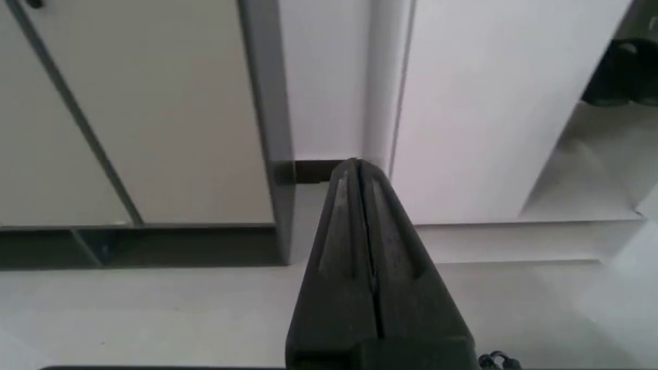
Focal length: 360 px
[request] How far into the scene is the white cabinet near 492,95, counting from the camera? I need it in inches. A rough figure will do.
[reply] That's 17 inches.
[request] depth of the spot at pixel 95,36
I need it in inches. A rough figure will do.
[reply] Approximately 15 inches.
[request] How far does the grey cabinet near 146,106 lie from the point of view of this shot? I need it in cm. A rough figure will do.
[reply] It's roughly 44 centimetres from the lens.
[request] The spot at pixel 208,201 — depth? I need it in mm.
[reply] The spot at pixel 208,201 sits about 554 millimetres away.
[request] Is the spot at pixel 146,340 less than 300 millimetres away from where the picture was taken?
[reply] nope
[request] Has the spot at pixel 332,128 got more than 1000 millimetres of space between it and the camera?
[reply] nope
